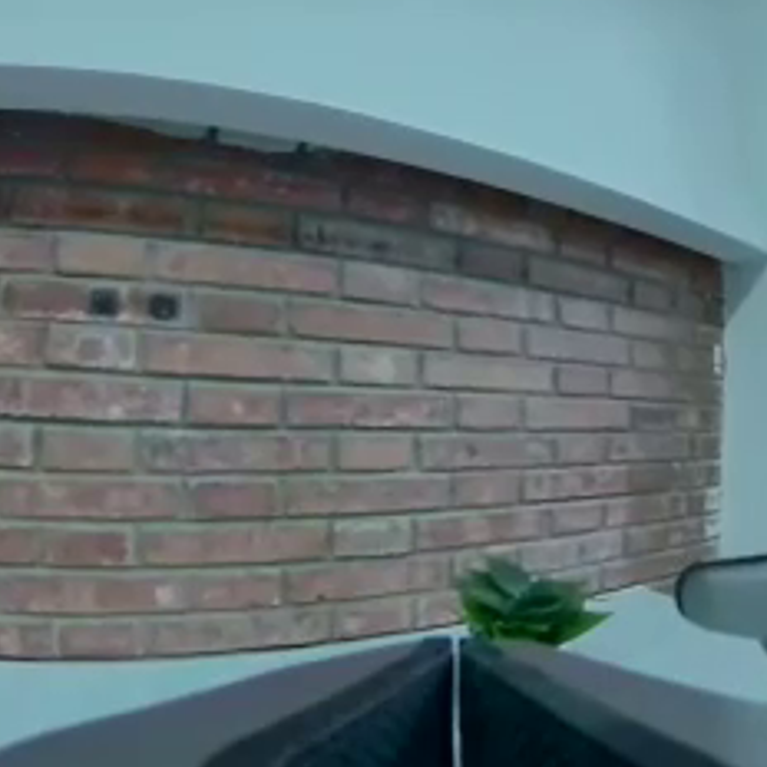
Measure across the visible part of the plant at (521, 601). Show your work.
True size ≈ 13.2 cm
Edge pixels: (459, 596), (588, 607)
Size in the image = sqrt((588 - 459)^2 + (607 - 596)^2) = 129 px
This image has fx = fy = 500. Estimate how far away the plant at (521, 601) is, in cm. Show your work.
Depth = focal length * true size / size in the image = 500 * 13.2 / 129 = 51.2 cm
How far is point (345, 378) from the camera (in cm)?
65.4
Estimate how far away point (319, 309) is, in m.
0.64
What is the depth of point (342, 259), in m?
0.66
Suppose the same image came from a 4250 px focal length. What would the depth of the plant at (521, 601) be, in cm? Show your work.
Depth = focal length * true size / size in the image = 4250 * 13.2 / 129 = 434.9 cm
